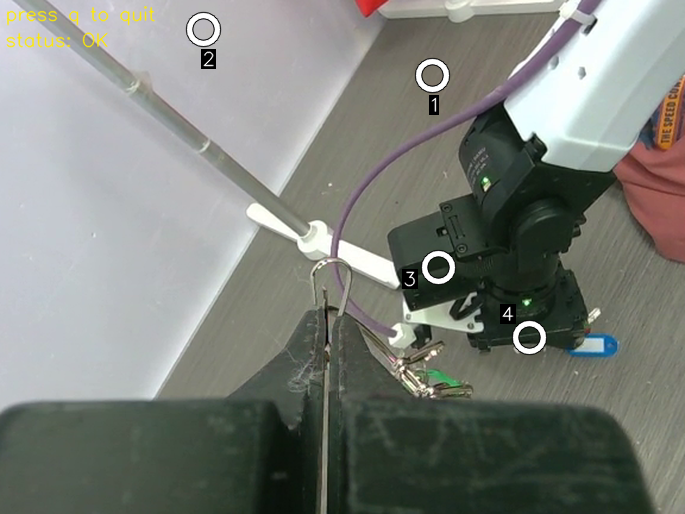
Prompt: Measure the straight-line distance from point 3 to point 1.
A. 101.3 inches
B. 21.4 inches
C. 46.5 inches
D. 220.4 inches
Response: B

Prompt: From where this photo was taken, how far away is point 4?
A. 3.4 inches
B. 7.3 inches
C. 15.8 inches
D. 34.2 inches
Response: C

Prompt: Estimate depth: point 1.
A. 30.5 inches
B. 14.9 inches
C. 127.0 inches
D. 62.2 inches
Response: A

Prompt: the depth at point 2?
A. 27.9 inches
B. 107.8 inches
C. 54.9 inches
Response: A

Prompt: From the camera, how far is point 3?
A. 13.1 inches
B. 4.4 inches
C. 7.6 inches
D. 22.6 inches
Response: A

